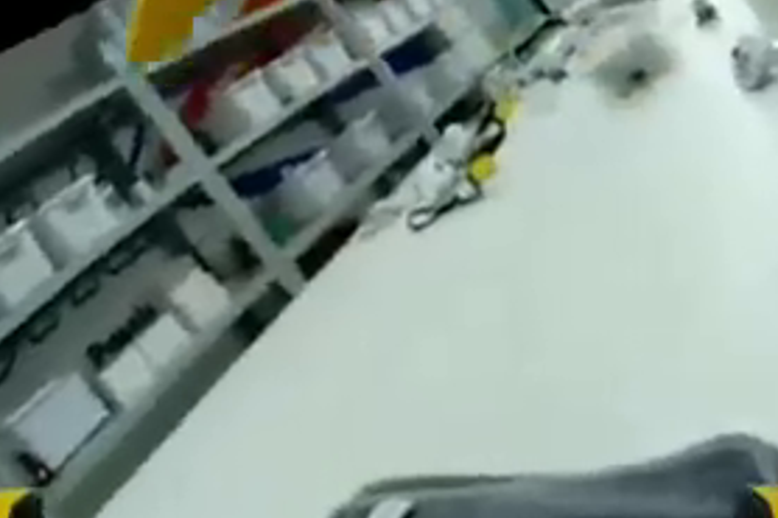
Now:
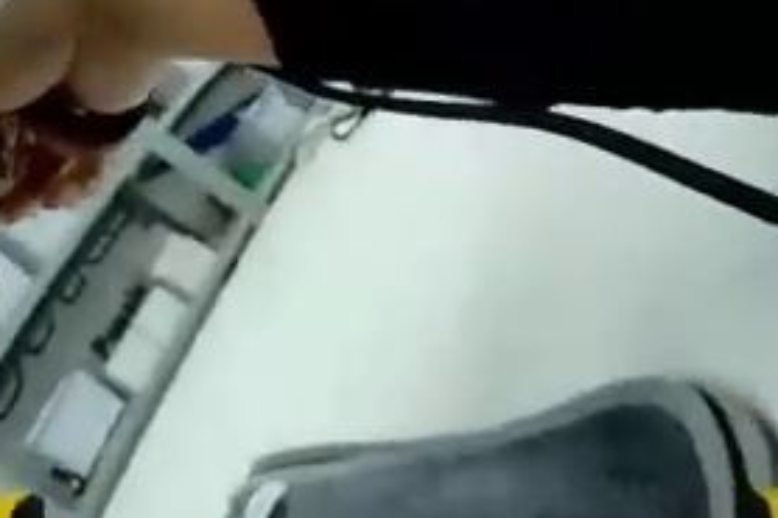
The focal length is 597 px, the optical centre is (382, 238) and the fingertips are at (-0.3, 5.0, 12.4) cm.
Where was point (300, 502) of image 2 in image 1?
[427, 515]
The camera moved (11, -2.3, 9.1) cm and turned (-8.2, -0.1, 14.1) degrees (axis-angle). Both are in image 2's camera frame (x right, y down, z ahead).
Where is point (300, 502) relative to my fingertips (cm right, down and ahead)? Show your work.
Same point in image 1: (427, 515)
Lens distortion: too large to triangulate
Estimated depth ≈ 28.9 cm
Right of the camera ≈ -4.3 cm
Down from the camera ≈ 13.8 cm
From the fingertips = (right, down, depth) - fingertips = (-4.3, 13.8, 28.9) - (-0.3, 5.0, 12.4) = (-4.0, 8.8, 16.5) cm
If I closed now, would that point be between the fingertips? no
